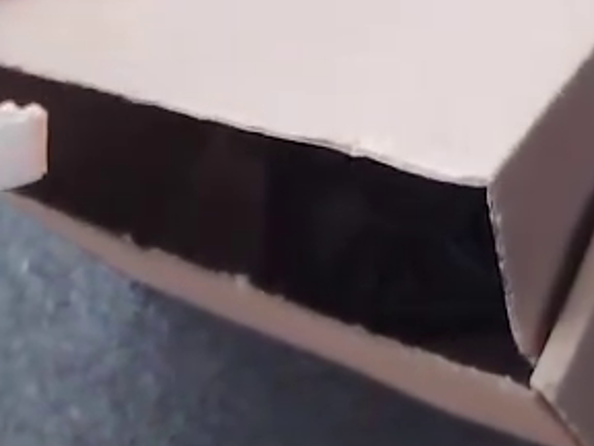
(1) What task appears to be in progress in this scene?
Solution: The task appears to involve reaching into or inspecting an open cardboard box, although the exact aim is unclear.
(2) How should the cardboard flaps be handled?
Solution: They should be moved gently along their folds so that they do not bend or tear.
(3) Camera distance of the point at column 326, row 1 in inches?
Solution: 9.3
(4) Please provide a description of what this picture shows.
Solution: The picture shows a close view of an open cardboard box with a dark interior, resting on a blue-grey surface, with a pale object partly visible at the left edge.
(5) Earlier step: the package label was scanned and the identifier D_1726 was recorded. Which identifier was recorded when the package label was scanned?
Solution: D_1726
